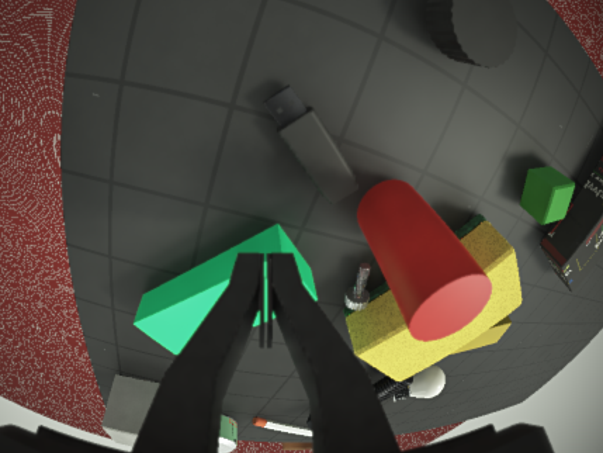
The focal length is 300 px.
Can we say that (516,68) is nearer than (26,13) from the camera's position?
Yes

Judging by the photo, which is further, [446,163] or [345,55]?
[446,163]

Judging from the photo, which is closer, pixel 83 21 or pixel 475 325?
pixel 83 21

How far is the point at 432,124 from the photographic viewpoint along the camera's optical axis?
125mm

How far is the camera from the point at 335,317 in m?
0.189

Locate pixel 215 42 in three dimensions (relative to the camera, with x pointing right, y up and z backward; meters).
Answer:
(-0.030, 0.068, -0.094)

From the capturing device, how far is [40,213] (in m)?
0.951

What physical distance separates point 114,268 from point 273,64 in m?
0.135

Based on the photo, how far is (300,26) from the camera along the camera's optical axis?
0.313 ft

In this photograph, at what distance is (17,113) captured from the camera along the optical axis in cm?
70.6

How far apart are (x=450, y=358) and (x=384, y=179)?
0.742 ft

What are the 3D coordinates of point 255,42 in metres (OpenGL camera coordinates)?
(-0.015, 0.068, -0.097)

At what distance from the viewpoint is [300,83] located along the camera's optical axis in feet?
0.355

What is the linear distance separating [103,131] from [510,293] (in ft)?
0.763

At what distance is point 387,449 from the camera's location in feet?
0.164

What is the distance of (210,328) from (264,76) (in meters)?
0.091

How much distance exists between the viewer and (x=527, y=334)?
0.279 meters

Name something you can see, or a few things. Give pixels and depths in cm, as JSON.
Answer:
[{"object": "sponge", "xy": [388, 328], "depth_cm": 15.4}, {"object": "bulb", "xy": [423, 384], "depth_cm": 23.4}, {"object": "block", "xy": [203, 286], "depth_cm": 13.5}, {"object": "cube", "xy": [546, 194], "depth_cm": 13.4}, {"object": "cylinder", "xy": [422, 262], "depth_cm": 9.5}, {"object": "bolt", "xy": [357, 294], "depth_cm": 16.5}]
